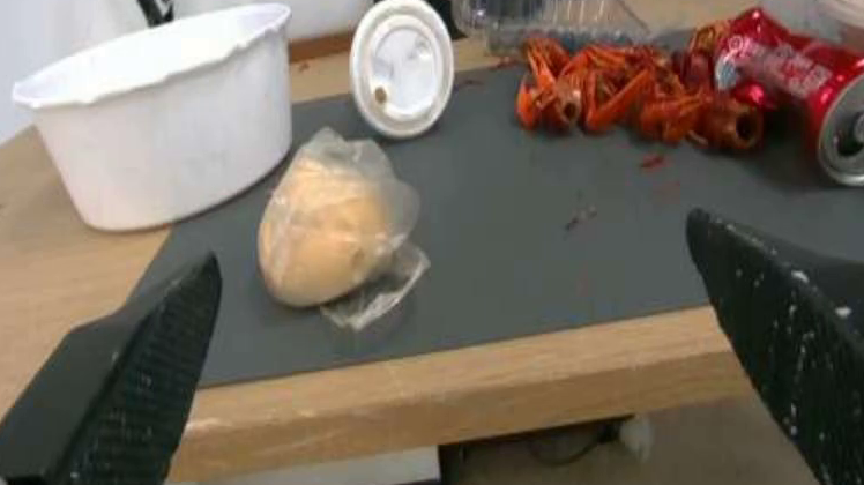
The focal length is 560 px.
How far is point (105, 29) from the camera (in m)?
0.85
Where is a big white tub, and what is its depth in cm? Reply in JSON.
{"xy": [161, 109], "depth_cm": 39.5}
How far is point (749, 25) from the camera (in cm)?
40.7
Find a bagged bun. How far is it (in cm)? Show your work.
Location: (334, 233)
Endpoints: (272, 194), (426, 271)
Apparent size = √((426 − 272)² + (271 − 194)²) = 172 px
True size ≈ 9.1 cm
Depth = focal length × true size ÷ apparent size = 560 × 9.1 ÷ 172 = 29.6 cm
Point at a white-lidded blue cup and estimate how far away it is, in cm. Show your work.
Location: (402, 67)
Endpoints: (349, 68), (454, 68)
Apparent size = 454 − 349 = 105 px
True size ≈ 9.0 cm
Depth = focal length × true size ÷ apparent size = 560 × 9.0 ÷ 105 = 48.0 cm
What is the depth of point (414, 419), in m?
0.25
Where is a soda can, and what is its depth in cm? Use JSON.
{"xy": [831, 96], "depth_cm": 30.7}
